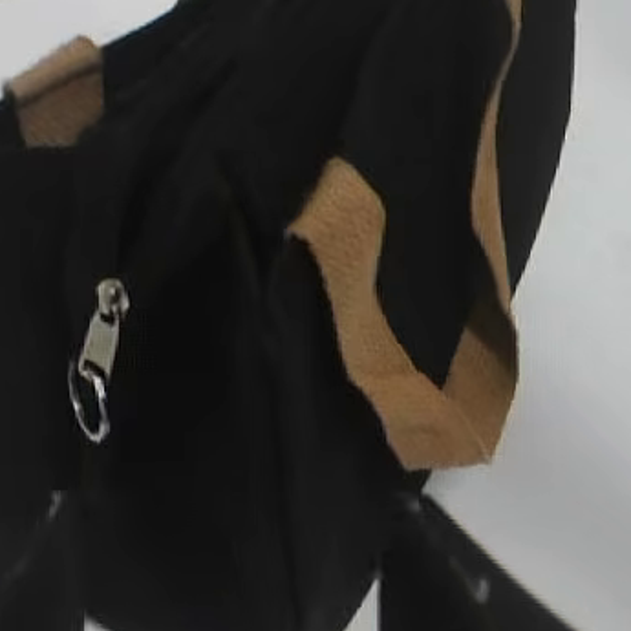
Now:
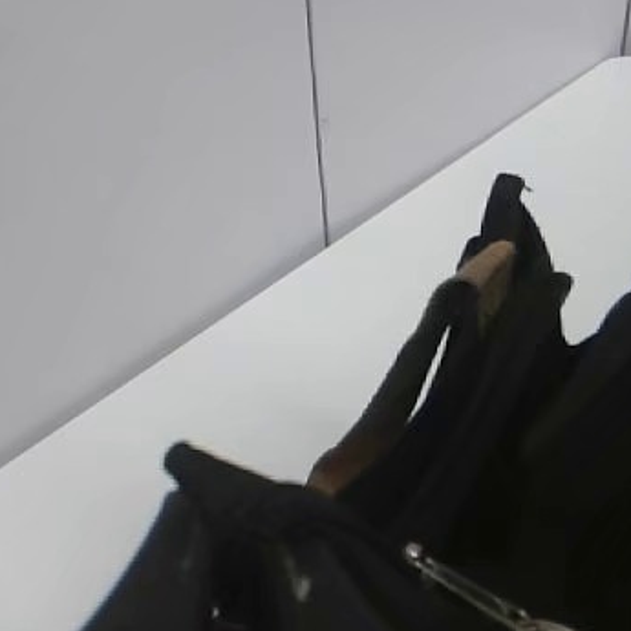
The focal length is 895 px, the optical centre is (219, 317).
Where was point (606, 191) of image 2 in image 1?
out of view
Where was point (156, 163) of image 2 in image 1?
out of view
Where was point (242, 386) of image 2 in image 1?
[63, 8]
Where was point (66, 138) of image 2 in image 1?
out of view
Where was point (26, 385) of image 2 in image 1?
out of view
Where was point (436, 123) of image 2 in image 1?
out of view
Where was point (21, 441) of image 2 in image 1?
out of view
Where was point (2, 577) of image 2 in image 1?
out of view
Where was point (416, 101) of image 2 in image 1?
out of view
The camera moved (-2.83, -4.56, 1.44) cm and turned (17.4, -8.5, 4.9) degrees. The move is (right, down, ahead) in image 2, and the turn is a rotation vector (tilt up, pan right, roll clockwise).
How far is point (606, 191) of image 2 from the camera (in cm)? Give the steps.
Match in image 1: out of view, so can't triangulate
Depth by eye ≈ 56.8 cm
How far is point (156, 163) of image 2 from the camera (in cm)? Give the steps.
Match in image 1: out of view, so can't triangulate
Depth by eye ≈ 46.7 cm
